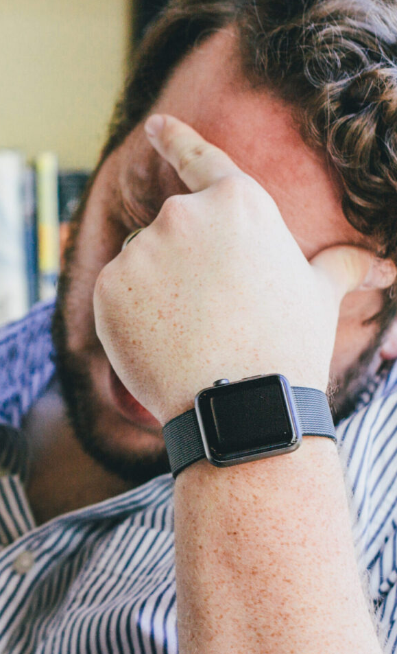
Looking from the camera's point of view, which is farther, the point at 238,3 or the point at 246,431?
the point at 238,3

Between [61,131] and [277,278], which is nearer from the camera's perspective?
[277,278]

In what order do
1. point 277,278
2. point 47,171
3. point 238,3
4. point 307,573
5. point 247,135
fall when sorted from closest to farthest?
point 307,573
point 277,278
point 247,135
point 238,3
point 47,171

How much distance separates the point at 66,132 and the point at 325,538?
2000mm

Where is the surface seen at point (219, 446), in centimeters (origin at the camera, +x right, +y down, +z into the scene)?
(2, 12, 52)

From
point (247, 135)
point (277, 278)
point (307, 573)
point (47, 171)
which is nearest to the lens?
point (307, 573)

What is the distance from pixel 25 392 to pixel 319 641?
3.07 ft

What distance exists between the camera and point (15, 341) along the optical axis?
1231 millimetres

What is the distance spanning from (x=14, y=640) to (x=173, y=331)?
61cm

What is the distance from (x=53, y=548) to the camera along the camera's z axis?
3.05 feet

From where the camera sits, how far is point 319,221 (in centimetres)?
73

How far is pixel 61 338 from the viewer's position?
1030 millimetres

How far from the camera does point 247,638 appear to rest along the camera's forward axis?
0.49 metres

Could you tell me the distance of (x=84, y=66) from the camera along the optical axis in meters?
2.10

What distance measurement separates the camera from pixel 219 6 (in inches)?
36.2

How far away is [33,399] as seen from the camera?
1.29 metres

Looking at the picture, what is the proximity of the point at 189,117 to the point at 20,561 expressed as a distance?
0.77 metres

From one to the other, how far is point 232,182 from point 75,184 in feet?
5.14

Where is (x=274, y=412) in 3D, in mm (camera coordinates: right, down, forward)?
(75, 85, 524)

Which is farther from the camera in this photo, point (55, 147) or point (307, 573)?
point (55, 147)

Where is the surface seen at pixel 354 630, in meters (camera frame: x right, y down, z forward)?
(0.15, 0.29, 0.50)

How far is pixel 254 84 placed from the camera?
79cm

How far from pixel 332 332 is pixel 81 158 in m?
1.78
